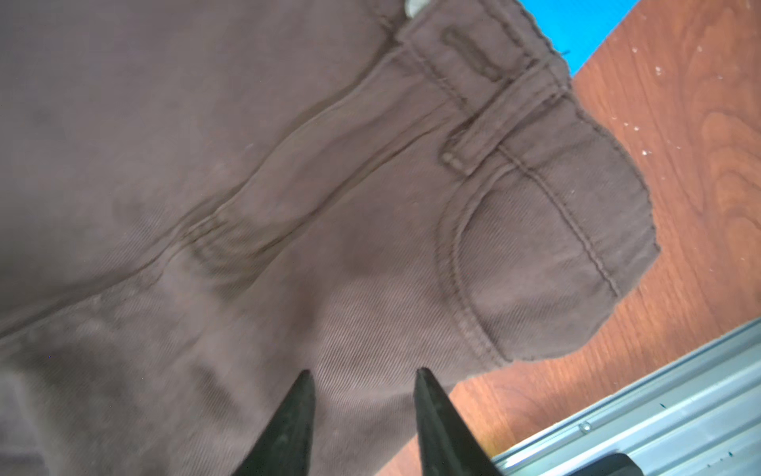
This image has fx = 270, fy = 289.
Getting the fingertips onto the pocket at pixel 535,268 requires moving 7 centimetres right, 3 centimetres up and 3 centimetres forward.
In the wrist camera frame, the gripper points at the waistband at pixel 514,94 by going up.
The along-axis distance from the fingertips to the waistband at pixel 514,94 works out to 6 centimetres.
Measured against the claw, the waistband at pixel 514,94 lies right.
